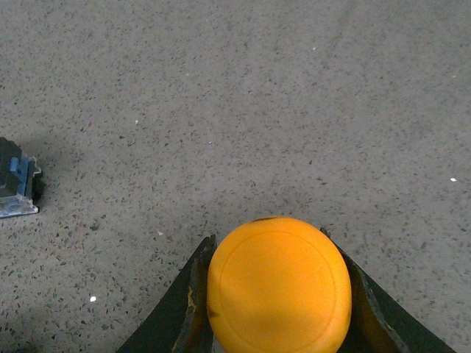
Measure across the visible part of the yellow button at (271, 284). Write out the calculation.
Physical span ≈ 3.6 cm
Edges: (207, 284), (350, 284)
Span in pixels = 350 - 207 = 143 px
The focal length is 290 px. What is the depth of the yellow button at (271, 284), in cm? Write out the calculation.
Depth = focal length × physical span / span in pixels = 290 × 3.6 / 143 = 7.3 cm
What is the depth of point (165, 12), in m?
0.290
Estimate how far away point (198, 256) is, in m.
0.082
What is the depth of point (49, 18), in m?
0.266
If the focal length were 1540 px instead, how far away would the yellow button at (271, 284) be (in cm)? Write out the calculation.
Depth = focal length × physical span / span in pixels = 1540 × 3.6 / 143 = 38.8 cm
